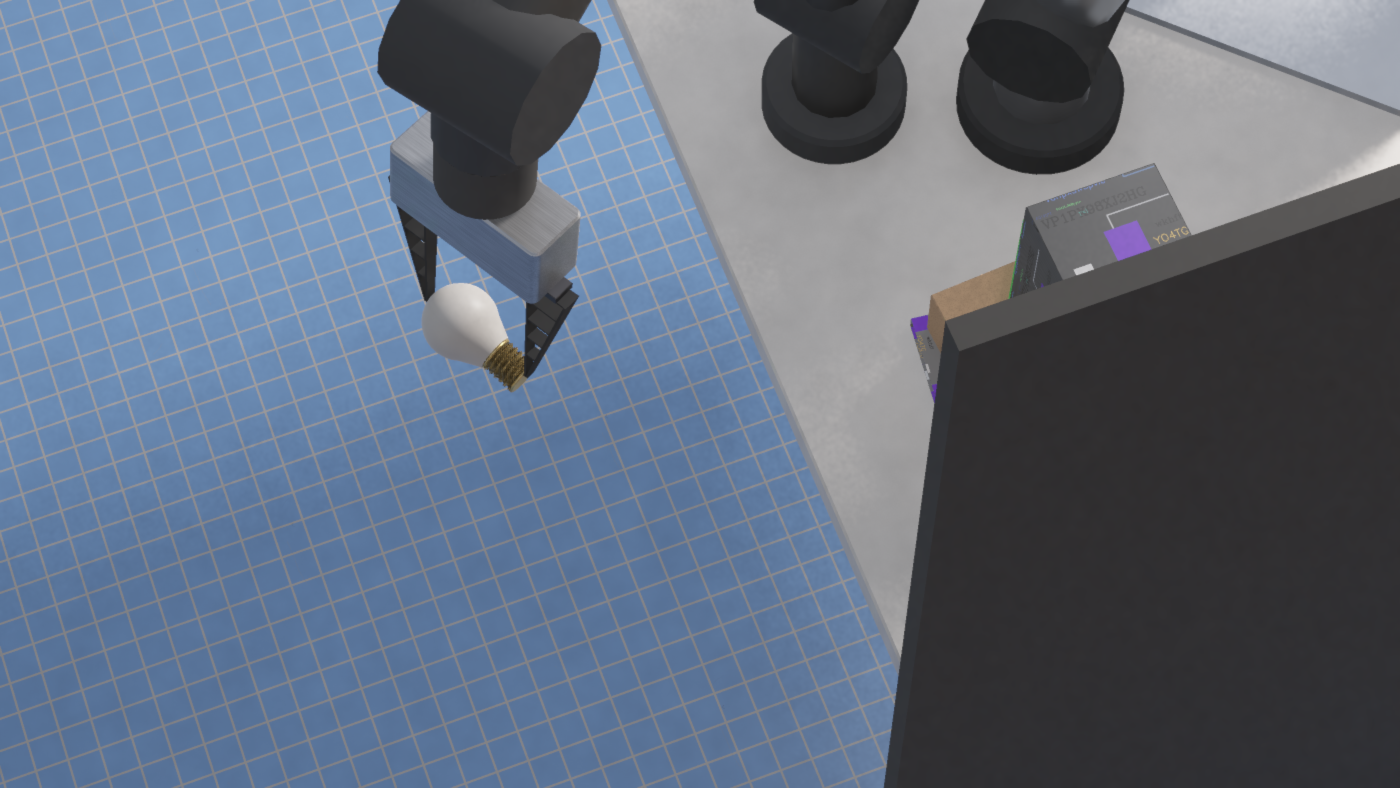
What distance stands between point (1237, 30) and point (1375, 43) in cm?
11.0

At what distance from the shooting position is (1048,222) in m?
2.084

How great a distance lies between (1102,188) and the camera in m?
2.095

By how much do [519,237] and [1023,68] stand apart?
58.9cm

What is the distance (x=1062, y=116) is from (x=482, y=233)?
0.674 meters

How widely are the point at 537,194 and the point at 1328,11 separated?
0.871 metres

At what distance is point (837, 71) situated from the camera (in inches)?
90.85

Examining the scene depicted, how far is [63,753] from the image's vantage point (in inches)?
121.04

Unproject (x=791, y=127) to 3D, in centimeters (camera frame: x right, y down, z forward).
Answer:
(7.2, -20.9, 236.7)

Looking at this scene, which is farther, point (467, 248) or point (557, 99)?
point (467, 248)

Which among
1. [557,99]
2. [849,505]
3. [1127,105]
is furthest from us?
[1127,105]

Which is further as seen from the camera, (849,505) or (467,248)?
(849,505)

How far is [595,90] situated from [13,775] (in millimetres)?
990

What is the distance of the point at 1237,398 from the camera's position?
188.0 cm

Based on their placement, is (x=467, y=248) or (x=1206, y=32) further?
(x=1206, y=32)

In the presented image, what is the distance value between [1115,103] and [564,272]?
2.179 ft

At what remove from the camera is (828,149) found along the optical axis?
2.366 meters

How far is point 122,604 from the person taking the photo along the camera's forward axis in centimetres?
314.4

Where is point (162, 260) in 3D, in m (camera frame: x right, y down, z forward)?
(-0.590, -0.147, 3.318)

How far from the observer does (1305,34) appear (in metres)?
2.427

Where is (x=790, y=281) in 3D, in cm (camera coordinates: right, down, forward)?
(7.0, -8.7, 234.7)

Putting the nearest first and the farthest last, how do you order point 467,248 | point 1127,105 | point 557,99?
point 557,99
point 467,248
point 1127,105

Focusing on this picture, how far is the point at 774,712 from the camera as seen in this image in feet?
10.115
